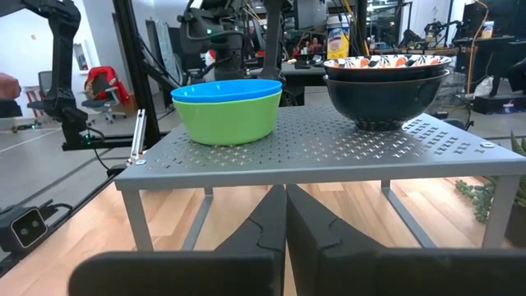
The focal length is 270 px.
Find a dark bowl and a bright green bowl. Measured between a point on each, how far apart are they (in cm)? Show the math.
Dark bowl: at (382, 94), depth ~ 22.8 cm
Bright green bowl: at (227, 115), depth ~ 24.3 cm
Offset in the image plane ~ 13.6 cm
Depth offset = 24.3 - 22.8 = 1.5 cm
Straight-line distance = sqrt(offset in the image plane**2 + depth offset**2) = sqrt(13.6**2 + 1.5**2) = 13.7 cm
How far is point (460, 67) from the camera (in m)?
3.694
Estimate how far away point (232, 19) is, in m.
0.523
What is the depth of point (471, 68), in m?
3.524
